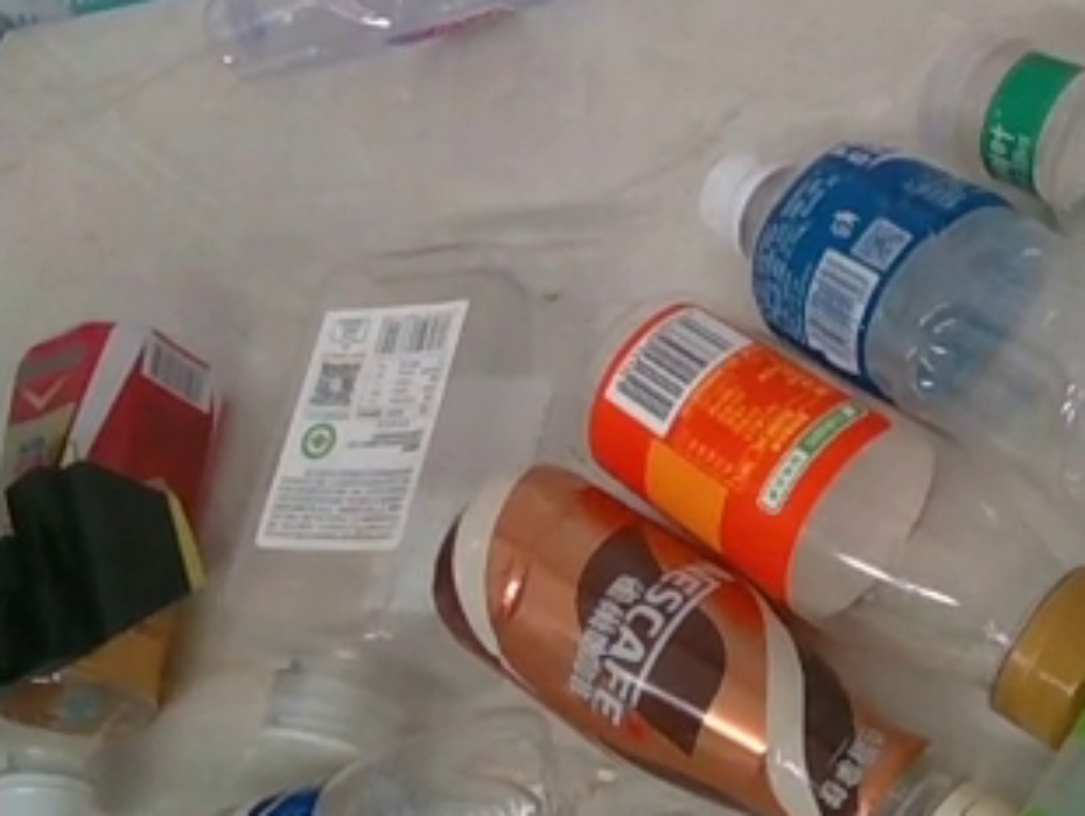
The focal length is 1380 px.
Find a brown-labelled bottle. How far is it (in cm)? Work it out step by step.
Location: (586, 600)
Edges: (665, 780), (776, 614)
Apparent size = √((776 − 665)² + (780 − 614)²) = 200 px
Physical size ≈ 4.9 cm
Distance = focal length × physical size / apparent size = 1380 × 4.9 / 200 = 33.8 cm
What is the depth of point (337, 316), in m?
0.462
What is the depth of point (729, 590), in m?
0.345
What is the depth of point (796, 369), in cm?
36.0
